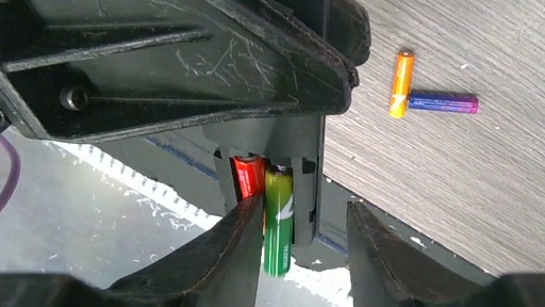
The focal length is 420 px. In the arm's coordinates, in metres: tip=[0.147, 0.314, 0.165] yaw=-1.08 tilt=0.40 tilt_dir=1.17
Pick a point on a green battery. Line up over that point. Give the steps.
Green battery: pixel (278, 177)
Spot straight below the gripper: (303, 206)
Gap right in the image ~ -0.008 m
Gap up in the image ~ 0.013 m
Image right, in the arm's axes = (cos(yaw), sin(yaw)) = (cos(-1.08), sin(-1.08)) = (0.471, -0.882)
Image up, in the arm's axes = (-sin(yaw), cos(yaw)) = (0.882, 0.471)
Move = gap right * image right + gap up * image up = -0.008 * (0.471, -0.882) + 0.013 * (0.882, 0.471) = (0.008, 0.013) m
New position = tip + move = (0.147, 0.314) + (0.008, 0.013) = (0.155, 0.327) m
Distance to move = sqrt(0.008**2 + 0.013**2) = 0.015 m
Already lined up (within 0.02 m)? 0.015 < 0.02, so yes
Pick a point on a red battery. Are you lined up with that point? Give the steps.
Red battery: pixel (249, 167)
Spot straight below the gripper: (303, 206)
Gap right in the image ~ -0.017 m
Gap up in the image ~ 0.018 m
Image right, in the arm's axes = (cos(yaw), sin(yaw)) = (cos(-1.08), sin(-1.08)) = (0.471, -0.882)
Image up, in the arm's axes = (-sin(yaw), cos(yaw)) = (0.882, 0.471)
Move = gap right * image right + gap up * image up = -0.017 * (0.471, -0.882) + 0.018 * (0.882, 0.471) = (0.008, 0.023) m
New position = tip + move = (0.147, 0.314) + (0.008, 0.023) = (0.155, 0.337) m
Distance to move = sqrt(0.008**2 + 0.023**2) = 0.024 m
Lined up (within 0.02 m)? 0.024 >= 0.02, so no
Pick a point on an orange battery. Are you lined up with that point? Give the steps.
Orange battery: pixel (406, 58)
Spot straight below the gripper: (303, 206)
Gap right in the image ~ 0.024 m
Gap up in the image ~ 0.011 m
Image right, in the arm's axes = (cos(yaw), sin(yaw)) = (cos(-1.08), sin(-1.08)) = (0.471, -0.882)
Image up, in the arm's axes = (-sin(yaw), cos(yaw)) = (0.882, 0.471)
Move = gap right * image right + gap up * image up = 0.024 * (0.471, -0.882) + 0.011 * (0.882, 0.471) = (0.021, -0.016) m
New position = tip + move = (0.147, 0.314) + (0.021, -0.016) = (0.168, 0.298) m
Distance to move = sqrt(0.021**2 + (-0.016)**2) = 0.026 m
Lined up (within 0.02 m)? 0.026 >= 0.02, so no
